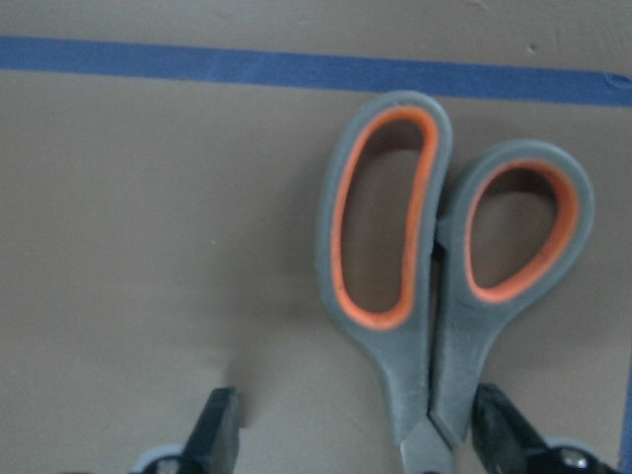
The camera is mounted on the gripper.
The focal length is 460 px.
Q: What's the camera depth reading for the surface at 178,264 in cm? No need to be exact.
A: 15 centimetres
Q: Distance, the surface at 501,173 to the surface at 188,171 in cm? No need to be exact.
A: 10 centimetres
Q: Estimate the camera's range to the surface at 384,400. I need it in cm. No need to be exact.
A: 15 centimetres
Q: Give me the depth of the surface at 287,116. I need it in cm. No need to be exact.
A: 14 centimetres
Q: Need to know the nearer one: the surface at 188,171 or the surface at 538,455.
A: The surface at 538,455
Q: How far into the scene is the surface at 431,428, counting from the camera in cm? No need to be exact.
A: 15 centimetres
Q: What's the as-the-crow-flies distance from the surface at 538,455 to the surface at 431,428 in cm? No need to be exact.
A: 4 centimetres
Q: Quick one: depth of the surface at 501,173 in cm? No need to be exact.
A: 14 centimetres
